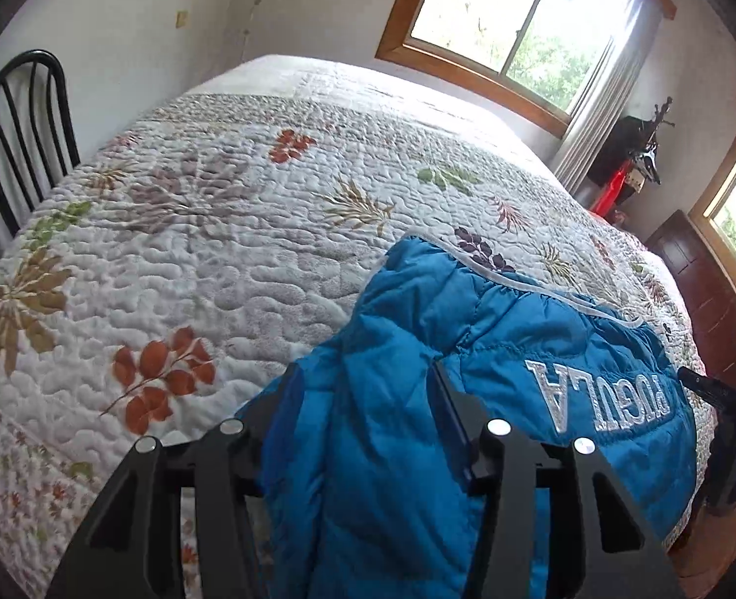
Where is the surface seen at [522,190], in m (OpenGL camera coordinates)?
(0.287, 0.201, -0.486)

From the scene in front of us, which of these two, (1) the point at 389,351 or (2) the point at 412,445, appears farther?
(1) the point at 389,351

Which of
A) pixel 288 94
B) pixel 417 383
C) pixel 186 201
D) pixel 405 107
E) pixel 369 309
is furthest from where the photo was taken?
pixel 405 107

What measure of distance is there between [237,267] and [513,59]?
2206 millimetres

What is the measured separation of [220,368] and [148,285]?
3.67 inches

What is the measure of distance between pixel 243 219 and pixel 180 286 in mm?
86

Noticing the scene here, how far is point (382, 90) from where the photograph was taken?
0.70 m

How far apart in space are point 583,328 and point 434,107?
0.78m

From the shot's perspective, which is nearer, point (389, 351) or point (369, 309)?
point (389, 351)

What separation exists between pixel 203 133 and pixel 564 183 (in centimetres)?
234.1

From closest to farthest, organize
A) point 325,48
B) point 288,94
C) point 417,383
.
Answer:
point 417,383 → point 288,94 → point 325,48

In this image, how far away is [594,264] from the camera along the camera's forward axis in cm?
41.6

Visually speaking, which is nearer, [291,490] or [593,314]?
[291,490]

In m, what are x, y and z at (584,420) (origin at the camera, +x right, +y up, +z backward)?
(0.137, -0.077, -0.144)

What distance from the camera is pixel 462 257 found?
0.684ft

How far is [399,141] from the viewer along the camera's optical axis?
0.45 meters

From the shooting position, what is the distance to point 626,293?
40.5cm

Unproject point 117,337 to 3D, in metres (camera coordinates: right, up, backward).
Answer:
(-0.171, -0.027, -0.154)

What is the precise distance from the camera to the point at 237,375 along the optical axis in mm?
168

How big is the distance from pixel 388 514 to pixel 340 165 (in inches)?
14.15

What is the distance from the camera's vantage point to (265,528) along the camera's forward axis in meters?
0.12

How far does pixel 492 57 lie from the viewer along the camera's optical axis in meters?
1.37

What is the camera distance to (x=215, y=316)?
187 mm
